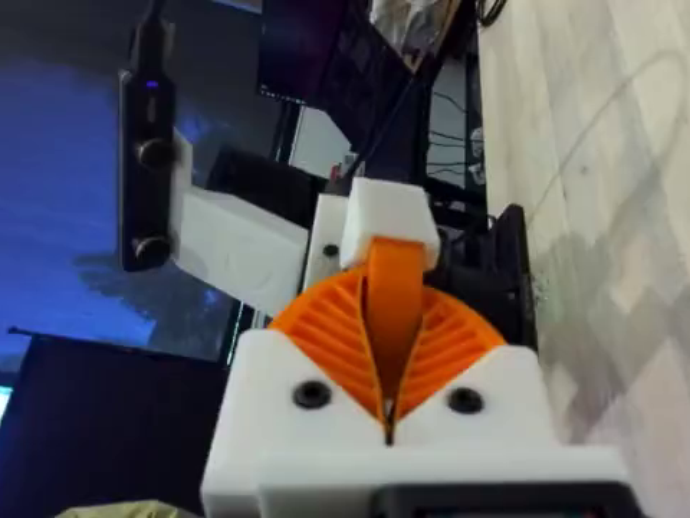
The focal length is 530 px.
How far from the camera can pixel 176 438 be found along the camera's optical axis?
1.720 m

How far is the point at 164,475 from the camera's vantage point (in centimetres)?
167.0

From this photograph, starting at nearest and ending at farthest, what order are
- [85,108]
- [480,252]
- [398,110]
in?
[480,252] → [398,110] → [85,108]

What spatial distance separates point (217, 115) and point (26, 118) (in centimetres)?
83.1

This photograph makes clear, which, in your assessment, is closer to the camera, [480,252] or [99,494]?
[480,252]

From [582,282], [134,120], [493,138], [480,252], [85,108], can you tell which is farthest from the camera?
[85,108]

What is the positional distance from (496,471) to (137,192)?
0.265 m

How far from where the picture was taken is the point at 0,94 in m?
2.436

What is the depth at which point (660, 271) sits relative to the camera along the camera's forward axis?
294mm

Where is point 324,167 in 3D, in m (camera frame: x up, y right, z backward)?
(0.417, -0.092, -2.393)

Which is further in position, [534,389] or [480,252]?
[480,252]

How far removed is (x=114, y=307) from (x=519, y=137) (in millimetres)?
2051

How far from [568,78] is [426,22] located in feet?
2.747

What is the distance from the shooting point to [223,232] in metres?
0.309

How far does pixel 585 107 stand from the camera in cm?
41.0

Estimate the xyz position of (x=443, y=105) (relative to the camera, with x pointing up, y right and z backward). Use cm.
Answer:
(73.9, 47.6, -249.9)

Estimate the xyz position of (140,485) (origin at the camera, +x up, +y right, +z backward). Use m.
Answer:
(-0.690, -0.621, -1.642)

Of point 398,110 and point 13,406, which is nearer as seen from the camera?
point 398,110

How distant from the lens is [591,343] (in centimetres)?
34.2

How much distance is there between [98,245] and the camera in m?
2.289

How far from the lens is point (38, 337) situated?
69.00 inches

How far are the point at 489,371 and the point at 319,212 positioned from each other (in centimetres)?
13.5

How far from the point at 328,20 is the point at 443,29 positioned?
587 millimetres
